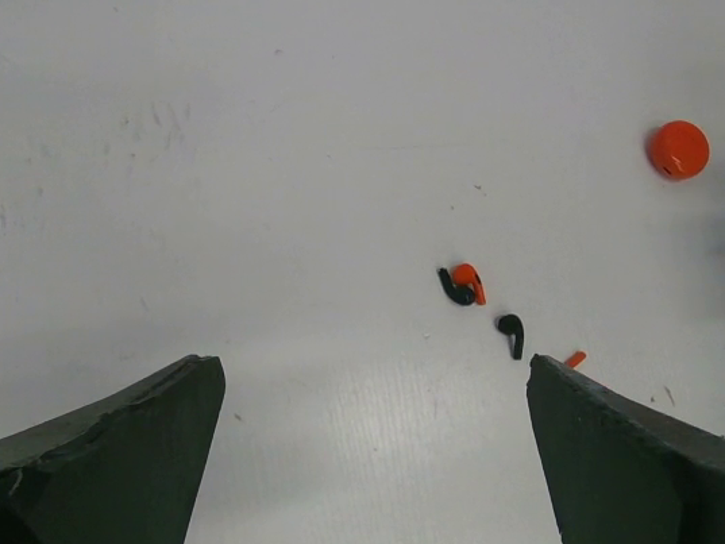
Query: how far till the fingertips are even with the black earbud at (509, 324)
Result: around 147 millimetres
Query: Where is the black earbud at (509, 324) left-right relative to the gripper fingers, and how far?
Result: right 96 millimetres
